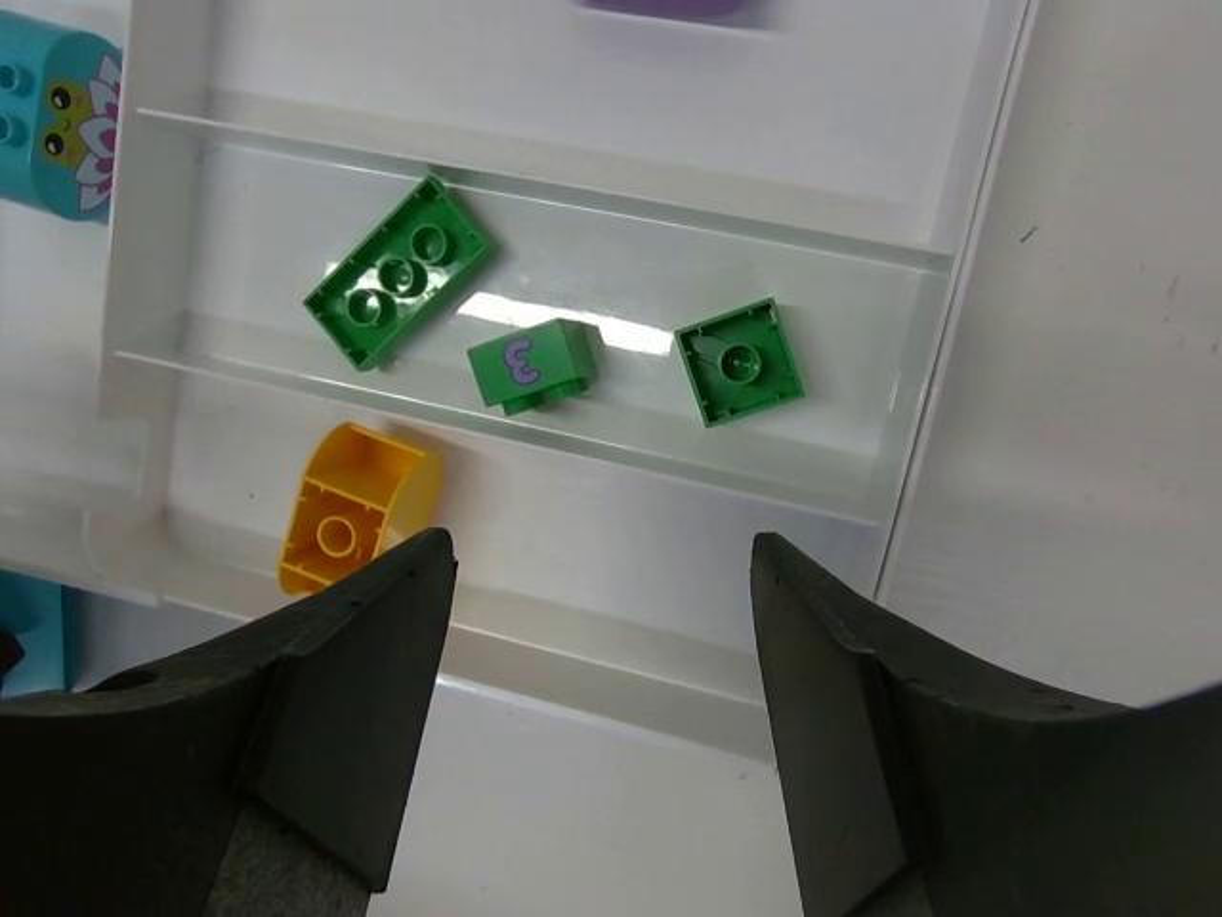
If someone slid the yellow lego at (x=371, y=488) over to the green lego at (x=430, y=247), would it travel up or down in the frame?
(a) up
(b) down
(a) up
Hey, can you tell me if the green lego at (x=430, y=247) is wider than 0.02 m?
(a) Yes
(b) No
(a) Yes
